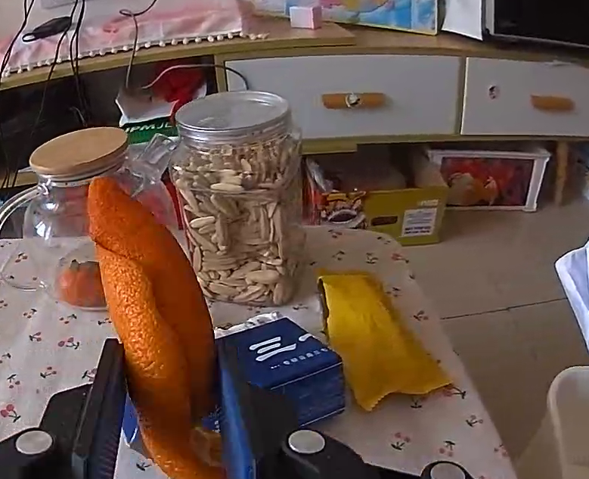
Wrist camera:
What's the z-distance of point (217, 320) from the camera?
36.2cm

Taking depth into account, what's the distance between point (162, 316) and the yellow wrapper at pixel (376, 346)?
23.2cm

At what distance from the camera does the yellow wrapper at pixel (376, 346) appear?
31.6cm

Are the camera and point (162, 316) less than 20cm apart? (yes/no)
yes

Tell me the distance from the camera to point (470, 277).
90.7cm

Need depth of point (43, 11) from the camera.
91.2cm

Camera-to-point (541, 173) range?
105.4cm

Find the distance between point (103, 94) and the camera.
93.5cm

